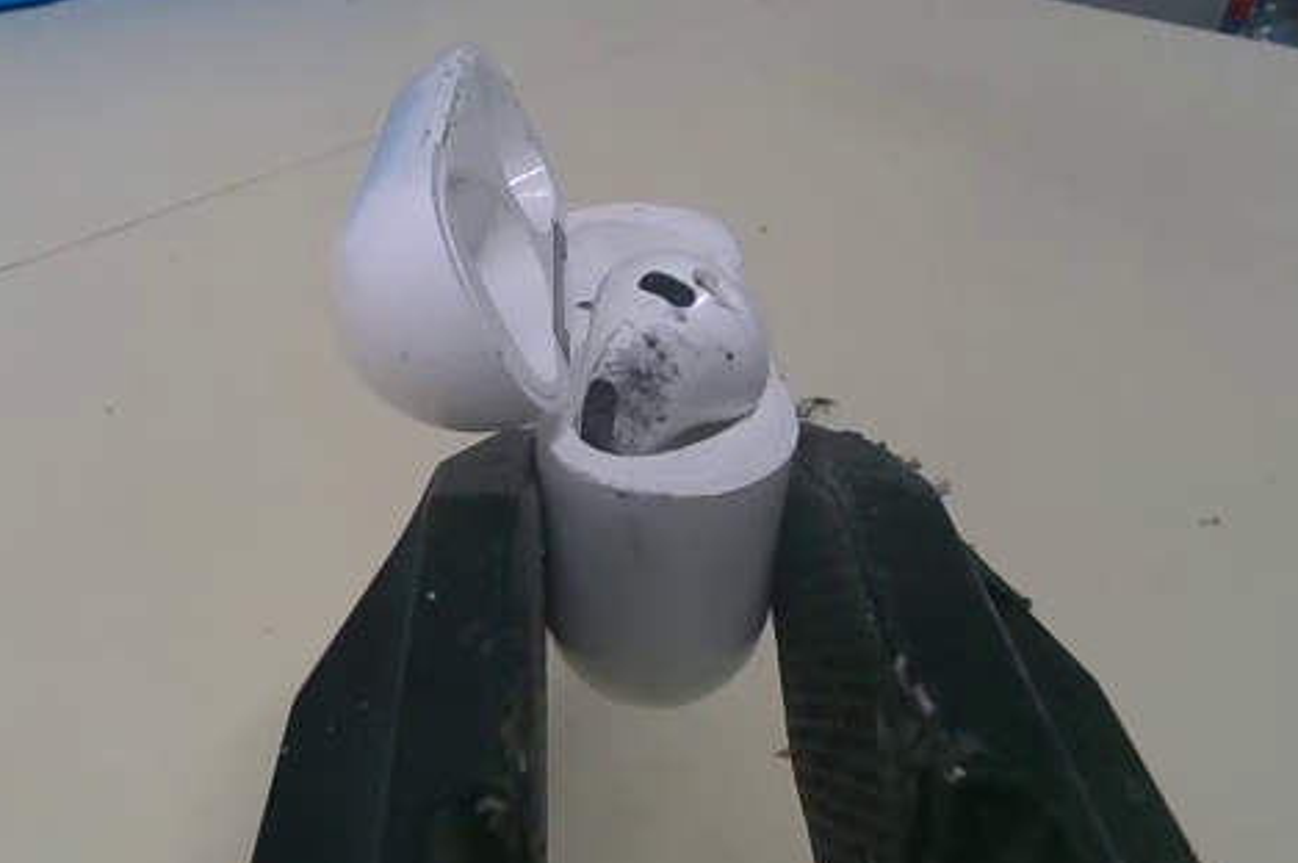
The range from the camera to the lid at column 452, row 242 is 8 cm.
The earbud appears at a camera distance of 8 cm.
